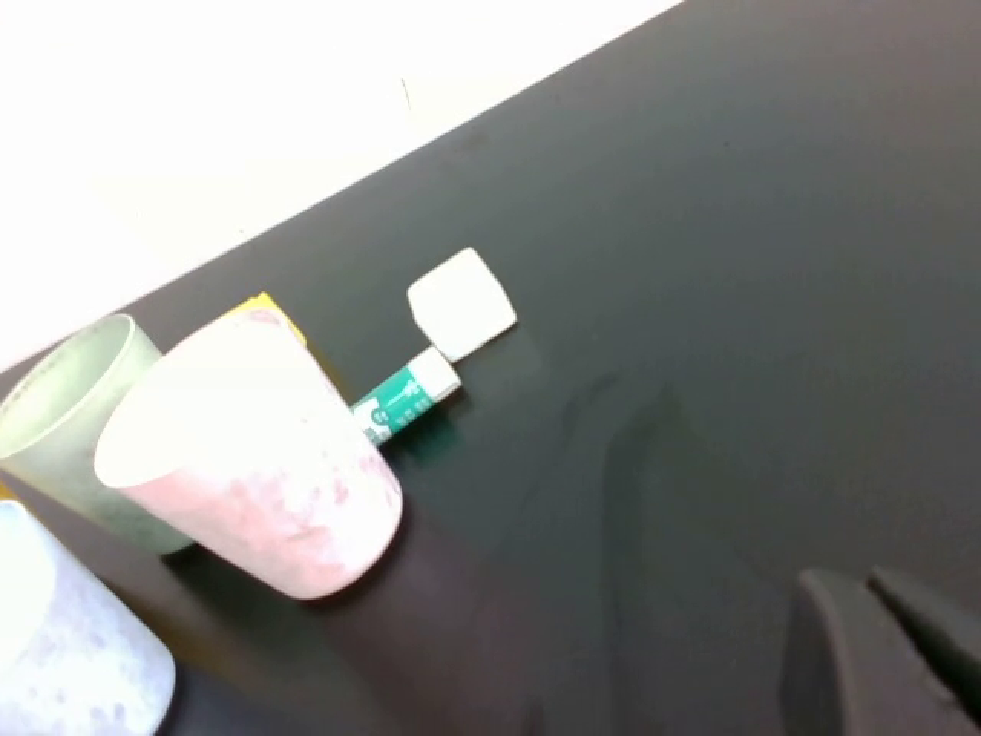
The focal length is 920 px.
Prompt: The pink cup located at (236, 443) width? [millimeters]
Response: The pink cup located at (236, 443) is roughly 60mm across.

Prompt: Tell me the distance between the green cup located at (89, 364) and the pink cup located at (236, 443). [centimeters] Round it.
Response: Measured point to point, the green cup located at (89, 364) and the pink cup located at (236, 443) are 16cm apart.

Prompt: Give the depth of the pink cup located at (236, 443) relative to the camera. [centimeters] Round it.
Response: Seen from the camera, the pink cup located at (236, 443) lies at a depth of 25cm.

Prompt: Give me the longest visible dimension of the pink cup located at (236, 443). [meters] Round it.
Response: From one end to the other, the pink cup located at (236, 443) is roughly 0.10m.

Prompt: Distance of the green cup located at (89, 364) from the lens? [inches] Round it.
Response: The green cup located at (89, 364) sits 15in from the camera.

